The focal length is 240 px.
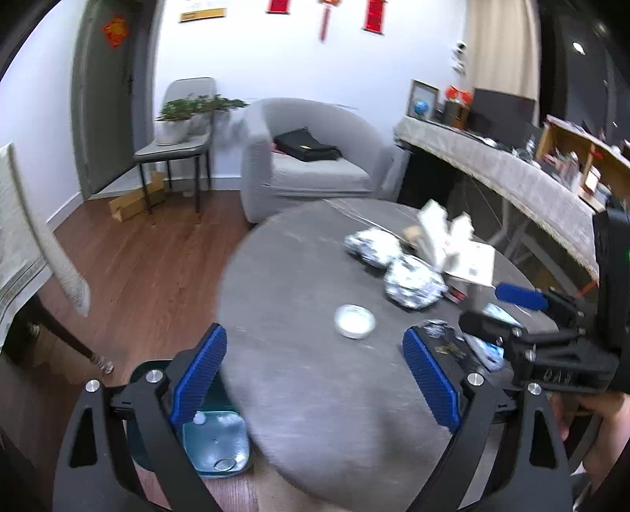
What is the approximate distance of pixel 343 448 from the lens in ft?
0.405

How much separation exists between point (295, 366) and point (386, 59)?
5.981 ft

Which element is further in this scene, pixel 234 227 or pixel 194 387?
pixel 234 227

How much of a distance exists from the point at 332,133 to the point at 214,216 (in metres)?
0.850

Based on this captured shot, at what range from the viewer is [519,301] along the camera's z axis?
0.161 m

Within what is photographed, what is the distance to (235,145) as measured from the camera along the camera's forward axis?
4.729ft

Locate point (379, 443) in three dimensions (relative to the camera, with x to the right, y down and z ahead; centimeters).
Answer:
(4.5, 12.5, 12.6)

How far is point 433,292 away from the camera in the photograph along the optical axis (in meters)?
0.221

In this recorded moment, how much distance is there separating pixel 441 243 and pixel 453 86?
189.7 cm

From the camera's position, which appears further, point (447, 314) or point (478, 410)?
point (447, 314)

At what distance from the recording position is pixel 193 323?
2.484 ft

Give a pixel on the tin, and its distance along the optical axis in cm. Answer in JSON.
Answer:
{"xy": [354, 321], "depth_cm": 20.3}

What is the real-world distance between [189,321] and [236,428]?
41.5cm

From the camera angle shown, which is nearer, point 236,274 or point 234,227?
point 236,274

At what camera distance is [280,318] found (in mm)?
205

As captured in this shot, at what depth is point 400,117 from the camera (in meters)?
1.449

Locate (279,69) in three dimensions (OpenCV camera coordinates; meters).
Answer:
(-0.212, -1.197, 1.159)

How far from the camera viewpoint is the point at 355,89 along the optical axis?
4.274ft
